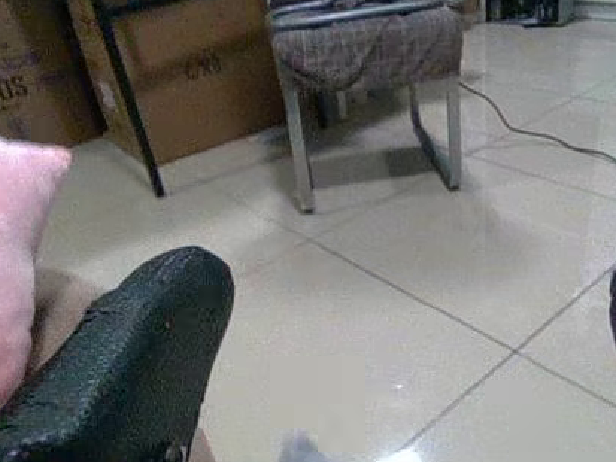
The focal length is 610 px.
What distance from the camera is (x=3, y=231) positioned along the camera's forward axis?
18.81 inches

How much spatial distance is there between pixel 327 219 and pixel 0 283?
3.178 ft

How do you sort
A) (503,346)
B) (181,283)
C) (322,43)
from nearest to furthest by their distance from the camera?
(181,283), (503,346), (322,43)

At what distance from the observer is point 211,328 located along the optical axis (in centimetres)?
10.0

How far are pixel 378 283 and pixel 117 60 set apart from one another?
31.89 inches

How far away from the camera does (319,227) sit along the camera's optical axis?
1.365 metres

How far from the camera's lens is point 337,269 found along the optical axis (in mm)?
1214

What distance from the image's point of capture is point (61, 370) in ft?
0.227

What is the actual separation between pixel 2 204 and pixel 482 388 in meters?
0.688

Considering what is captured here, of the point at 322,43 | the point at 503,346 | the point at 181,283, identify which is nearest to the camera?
the point at 181,283

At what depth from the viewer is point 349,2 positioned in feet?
4.700

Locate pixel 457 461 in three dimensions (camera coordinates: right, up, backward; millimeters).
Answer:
(200, -309, -800)

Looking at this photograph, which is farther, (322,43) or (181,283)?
(322,43)

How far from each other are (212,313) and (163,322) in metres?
0.022

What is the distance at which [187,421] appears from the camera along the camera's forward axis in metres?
0.088

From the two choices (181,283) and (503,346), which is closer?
(181,283)

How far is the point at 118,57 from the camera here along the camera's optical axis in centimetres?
145.1

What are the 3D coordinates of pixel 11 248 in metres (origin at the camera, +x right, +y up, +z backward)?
(-0.219, -0.013, -0.478)

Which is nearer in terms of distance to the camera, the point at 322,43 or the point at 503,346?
the point at 503,346

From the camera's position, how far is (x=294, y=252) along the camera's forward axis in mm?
1294

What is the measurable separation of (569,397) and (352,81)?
733 millimetres

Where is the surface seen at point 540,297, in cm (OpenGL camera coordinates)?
(41.1, -11.8, -104.5)

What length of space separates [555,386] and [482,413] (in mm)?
122
